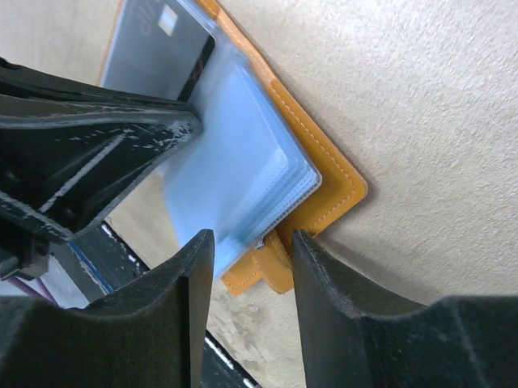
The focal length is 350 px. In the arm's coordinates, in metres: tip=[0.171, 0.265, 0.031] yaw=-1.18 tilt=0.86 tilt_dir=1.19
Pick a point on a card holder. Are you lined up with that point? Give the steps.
Card holder: at (265, 264)
Going straight down, the gripper lands at: (254, 234)
Gap right in the image ≈ 0.000 m
Gap up in the image ≈ -0.018 m
Image right, in the arm's axes = (cos(yaw), sin(yaw)) = (cos(-1.18), sin(-1.18)) = (0.381, -0.925)
Image up, in the arm's axes = (-sin(yaw), cos(yaw)) = (0.925, 0.381)
Move = gap right × image right + gap up × image up = 0.000 × (0.381, -0.925) + (-0.018) × (0.925, 0.381) = (-0.017, -0.007) m
New position = tip + move = (0.171, 0.265) + (-0.017, -0.007) = (0.154, 0.258) m
Length of the move = √((-0.017)² + (-0.007)²) = 0.018 m
Lined up (within 0.02 m)? 0.018 < 0.02, so yes
